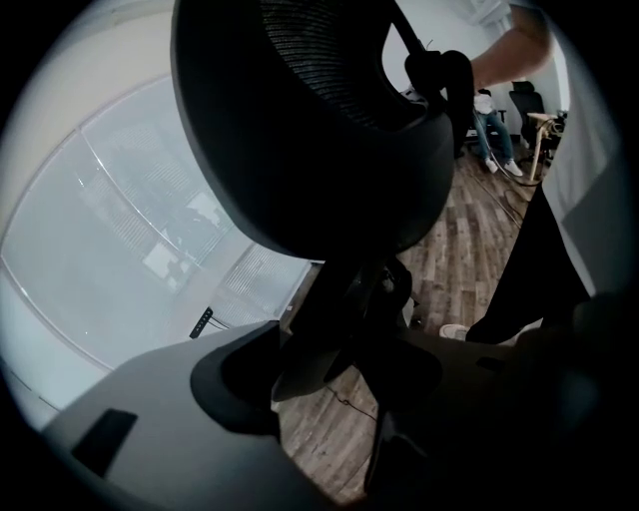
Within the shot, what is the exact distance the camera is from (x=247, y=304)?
1210mm

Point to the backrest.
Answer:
(311, 131)

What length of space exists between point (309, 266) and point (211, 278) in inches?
41.13

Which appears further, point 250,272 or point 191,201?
point 250,272

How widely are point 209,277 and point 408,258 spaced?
1.544m

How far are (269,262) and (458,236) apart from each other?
1.703m

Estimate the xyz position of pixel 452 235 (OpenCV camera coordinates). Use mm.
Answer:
(1156, -156, 1041)

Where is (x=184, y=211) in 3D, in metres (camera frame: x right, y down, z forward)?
(-0.920, -0.288, 0.809)

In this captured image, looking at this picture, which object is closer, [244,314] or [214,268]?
[214,268]

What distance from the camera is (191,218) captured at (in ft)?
2.789

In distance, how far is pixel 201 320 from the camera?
463 millimetres

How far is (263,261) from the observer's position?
1.313 meters

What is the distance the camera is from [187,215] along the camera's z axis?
82.7cm

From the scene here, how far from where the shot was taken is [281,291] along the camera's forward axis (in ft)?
4.819

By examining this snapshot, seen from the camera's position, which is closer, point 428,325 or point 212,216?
point 428,325

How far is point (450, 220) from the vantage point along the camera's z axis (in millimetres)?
1128

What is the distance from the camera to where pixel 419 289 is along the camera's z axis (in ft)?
3.156

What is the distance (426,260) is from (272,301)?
142.7 centimetres
